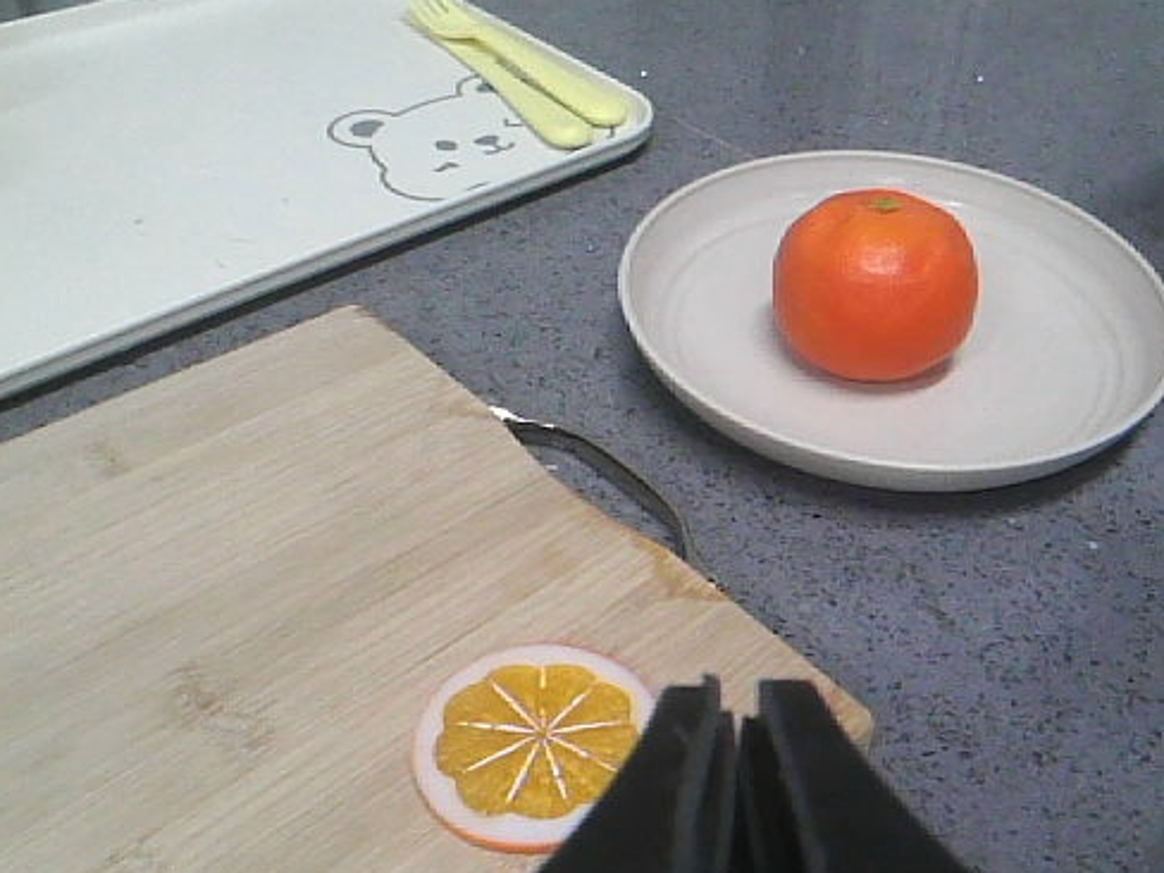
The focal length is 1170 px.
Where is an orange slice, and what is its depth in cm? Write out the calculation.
Pixel: (530, 731)
Edge pixels: (454, 831), (588, 651)
Size in the image = √((588 - 454)² + (831 - 651)²) = 224 px
Actual size ≈ 5.6 cm
Distance from the camera = focal length · actual size / size in the image = 1170 · 5.6 / 224 = 29.2 cm
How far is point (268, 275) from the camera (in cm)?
42.5
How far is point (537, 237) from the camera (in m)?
0.480
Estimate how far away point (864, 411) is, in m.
0.410
